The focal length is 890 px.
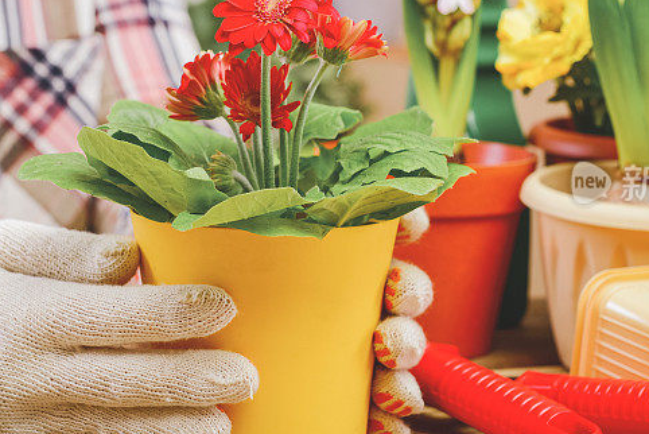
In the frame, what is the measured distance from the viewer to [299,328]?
47 centimetres

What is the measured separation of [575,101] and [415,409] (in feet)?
1.29

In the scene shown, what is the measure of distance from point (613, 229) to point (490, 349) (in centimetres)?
15

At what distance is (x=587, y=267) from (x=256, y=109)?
0.34 meters

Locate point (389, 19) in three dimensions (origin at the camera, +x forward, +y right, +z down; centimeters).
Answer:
(164, 12, -37)

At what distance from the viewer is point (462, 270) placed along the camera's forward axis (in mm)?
683

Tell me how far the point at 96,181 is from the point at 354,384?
0.18m

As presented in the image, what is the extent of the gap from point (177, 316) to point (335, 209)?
99mm

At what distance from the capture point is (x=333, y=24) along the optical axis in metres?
0.43

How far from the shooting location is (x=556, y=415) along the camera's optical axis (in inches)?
19.9

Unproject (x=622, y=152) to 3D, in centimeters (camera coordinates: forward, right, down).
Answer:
(69, 23, -5)

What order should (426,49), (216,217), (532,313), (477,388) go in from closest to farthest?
(216,217), (477,388), (426,49), (532,313)

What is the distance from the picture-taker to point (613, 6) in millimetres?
624

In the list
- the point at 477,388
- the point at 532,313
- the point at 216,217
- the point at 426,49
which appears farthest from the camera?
the point at 532,313

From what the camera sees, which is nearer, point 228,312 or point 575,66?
point 228,312

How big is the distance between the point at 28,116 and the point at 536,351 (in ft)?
1.85

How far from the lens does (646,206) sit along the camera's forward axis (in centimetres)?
64

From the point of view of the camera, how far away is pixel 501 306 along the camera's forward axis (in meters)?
0.79

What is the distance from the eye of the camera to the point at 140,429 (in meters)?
0.47

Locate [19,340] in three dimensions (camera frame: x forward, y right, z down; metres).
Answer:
(0.48, -0.16, 0.07)

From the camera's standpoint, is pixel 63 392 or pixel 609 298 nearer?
pixel 63 392

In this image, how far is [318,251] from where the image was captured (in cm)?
46

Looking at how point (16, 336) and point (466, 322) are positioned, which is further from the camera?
point (466, 322)
